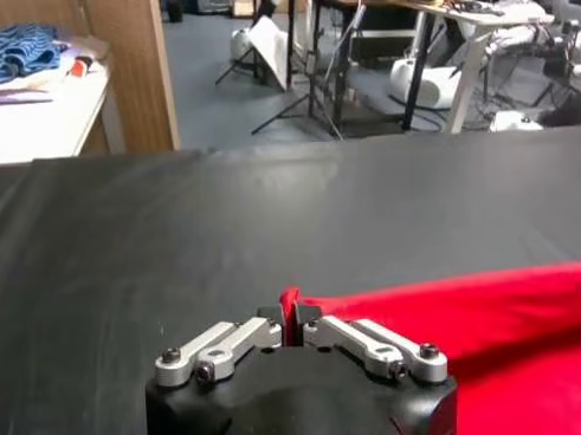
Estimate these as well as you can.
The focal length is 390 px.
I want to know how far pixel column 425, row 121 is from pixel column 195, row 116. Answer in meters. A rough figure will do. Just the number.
1.54
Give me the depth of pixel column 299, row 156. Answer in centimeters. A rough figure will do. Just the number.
53
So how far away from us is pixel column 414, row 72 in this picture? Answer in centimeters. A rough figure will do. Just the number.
231
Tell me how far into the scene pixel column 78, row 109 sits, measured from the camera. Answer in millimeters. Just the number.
665
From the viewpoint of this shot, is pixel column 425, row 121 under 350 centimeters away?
yes
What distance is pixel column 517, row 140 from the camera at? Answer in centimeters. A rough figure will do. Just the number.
60
